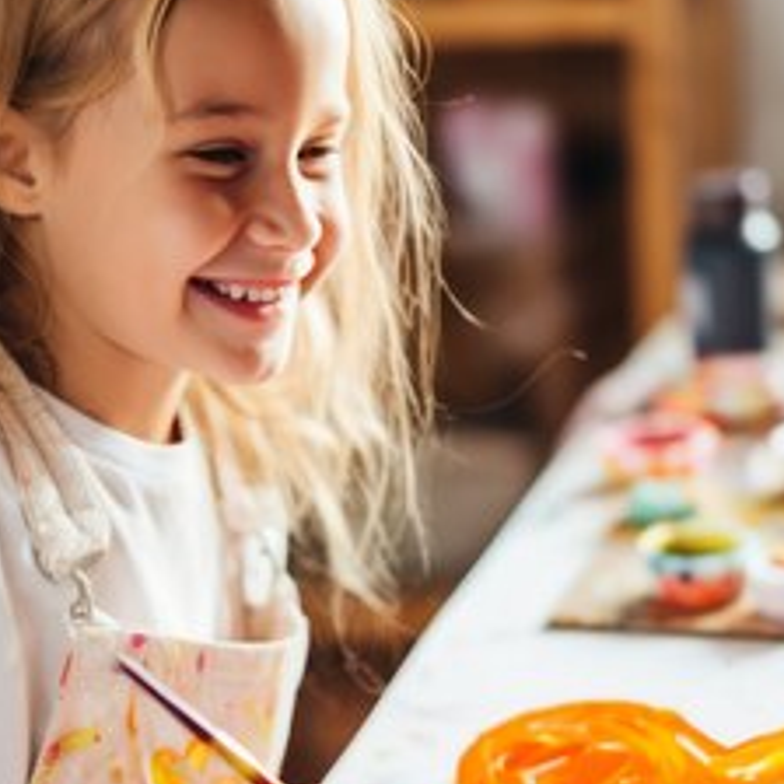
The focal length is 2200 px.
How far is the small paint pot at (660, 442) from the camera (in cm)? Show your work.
Edges: (602, 452), (718, 440)
Physical size ≈ 9.5 cm
Size in the image = sqrt((718 - 602)^2 + (452 - 440)^2) = 117 px
Distance from the camera = focal length * physical size / size in the image = 2200 * 9.5 / 117 = 178.6 cm
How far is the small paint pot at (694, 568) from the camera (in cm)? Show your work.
Edges: (646, 566), (743, 567)
Physical size ≈ 6.6 cm
Size in the image = sqrt((743 - 646)^2 + (567 - 566)^2) = 97 px
Distance from the camera = focal length * physical size / size in the image = 2200 * 6.6 / 97 = 149.7 cm
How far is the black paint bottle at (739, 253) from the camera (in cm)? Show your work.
Edges: (733, 172), (733, 358)
Physical size ≈ 17.4 cm
Size in the image = 358 - 172 = 186 px
Distance from the camera = focal length * physical size / size in the image = 2200 * 17.4 / 186 = 205.8 cm
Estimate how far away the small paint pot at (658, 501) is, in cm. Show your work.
Edges: (620, 514), (696, 496)
Physical size ≈ 6.0 cm
Size in the image = sqrt((696 - 620)^2 + (514 - 496)^2) = 78 px
Distance from the camera = focal length * physical size / size in the image = 2200 * 6.0 / 78 = 169.2 cm
